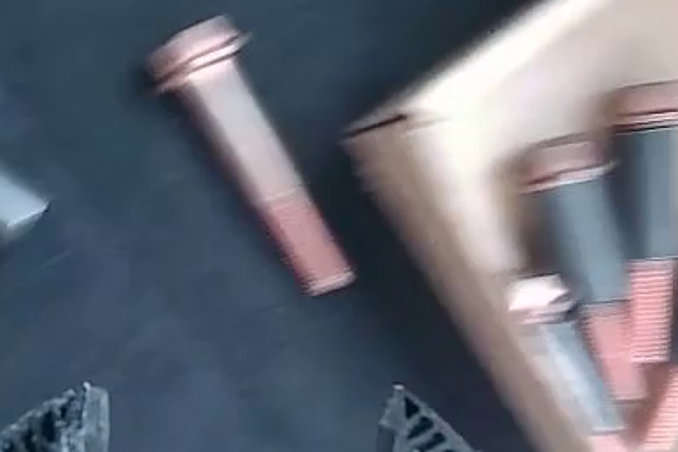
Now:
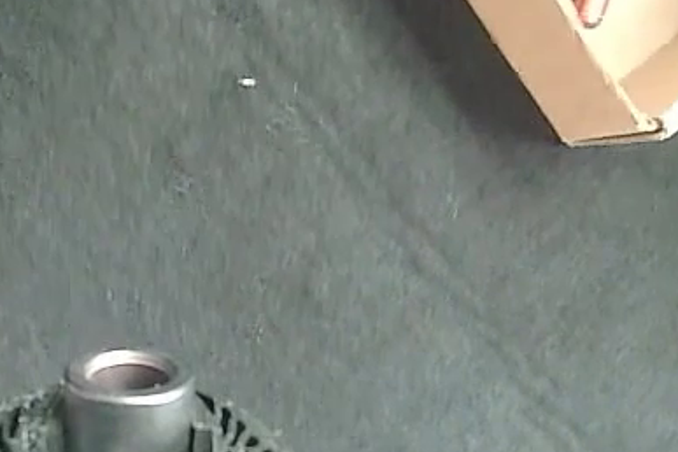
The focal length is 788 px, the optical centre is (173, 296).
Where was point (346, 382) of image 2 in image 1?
out of view
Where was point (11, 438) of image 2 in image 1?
on the gripper
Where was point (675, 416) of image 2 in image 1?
out of view
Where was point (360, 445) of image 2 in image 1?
out of view
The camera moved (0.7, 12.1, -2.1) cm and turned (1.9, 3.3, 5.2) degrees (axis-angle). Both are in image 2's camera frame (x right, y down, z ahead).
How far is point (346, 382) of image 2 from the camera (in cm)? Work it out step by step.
Same point in image 1: out of view, so can't triangulate
Depth by eye ≈ 25.6 cm
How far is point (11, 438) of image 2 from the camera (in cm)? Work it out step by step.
Same point in image 1: it moves with the camera, so can't triangulate
Depth by eye ≈ 11.6 cm
